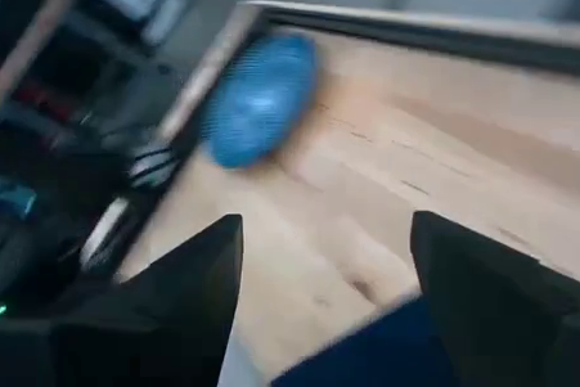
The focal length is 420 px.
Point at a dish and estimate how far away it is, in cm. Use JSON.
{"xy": [259, 98], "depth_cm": 62.4}
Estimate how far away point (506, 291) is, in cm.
6.8
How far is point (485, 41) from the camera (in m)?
0.378
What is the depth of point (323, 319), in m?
0.367
